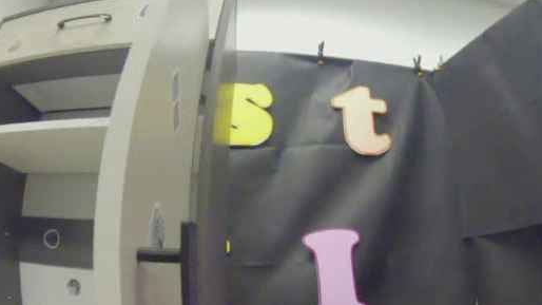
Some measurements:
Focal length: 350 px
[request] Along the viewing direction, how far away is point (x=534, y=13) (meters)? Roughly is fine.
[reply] Depth: 0.69 meters.
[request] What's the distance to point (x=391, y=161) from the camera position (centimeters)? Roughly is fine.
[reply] Roughly 100 centimeters.
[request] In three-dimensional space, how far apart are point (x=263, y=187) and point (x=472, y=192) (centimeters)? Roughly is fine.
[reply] It's about 64 centimeters.
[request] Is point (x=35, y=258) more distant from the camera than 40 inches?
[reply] no
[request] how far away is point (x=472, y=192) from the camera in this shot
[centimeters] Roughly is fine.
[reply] I'd estimate 89 centimeters.
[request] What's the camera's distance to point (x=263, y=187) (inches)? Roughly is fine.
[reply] 39 inches from the camera.
